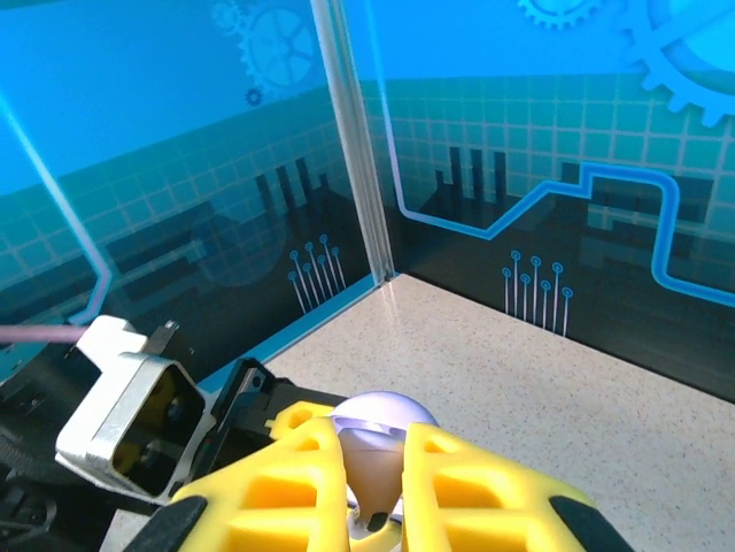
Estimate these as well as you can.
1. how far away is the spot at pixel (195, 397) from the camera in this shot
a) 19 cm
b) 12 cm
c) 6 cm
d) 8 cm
a)
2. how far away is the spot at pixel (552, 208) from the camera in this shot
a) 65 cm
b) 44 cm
a)
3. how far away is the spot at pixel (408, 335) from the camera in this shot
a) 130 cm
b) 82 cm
b)
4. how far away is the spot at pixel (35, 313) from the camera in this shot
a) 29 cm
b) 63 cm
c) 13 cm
b)
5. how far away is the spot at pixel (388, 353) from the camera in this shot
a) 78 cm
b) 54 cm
a)
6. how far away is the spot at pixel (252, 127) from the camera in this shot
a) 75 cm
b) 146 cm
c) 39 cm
a)
